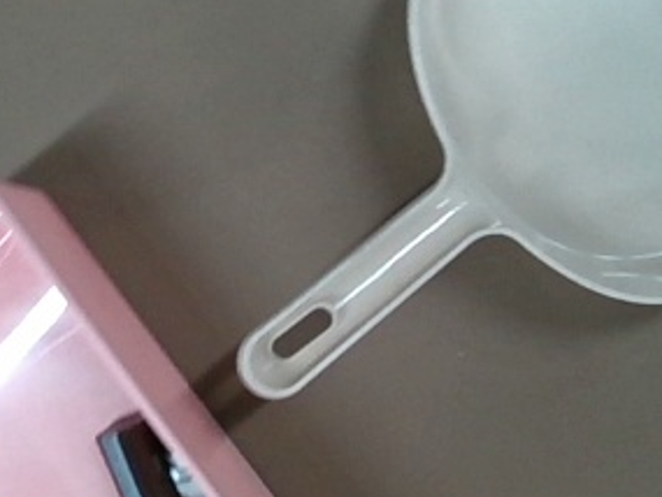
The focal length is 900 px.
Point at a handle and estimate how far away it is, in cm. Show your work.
Location: (403, 256)
Edges: (246, 385), (469, 202)
Span in the image = sqrt((469 - 246)^2 + (385 - 202)^2) = 288 px
Real span ≈ 14.3 cm
Distance = focal length * real span / span in the image = 900 * 14.3 / 288 = 44.7 cm
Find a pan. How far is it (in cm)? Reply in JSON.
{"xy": [630, 128], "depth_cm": 43.3}
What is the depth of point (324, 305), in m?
0.45
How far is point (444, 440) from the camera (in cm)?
46.0
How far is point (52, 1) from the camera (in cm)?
44.7
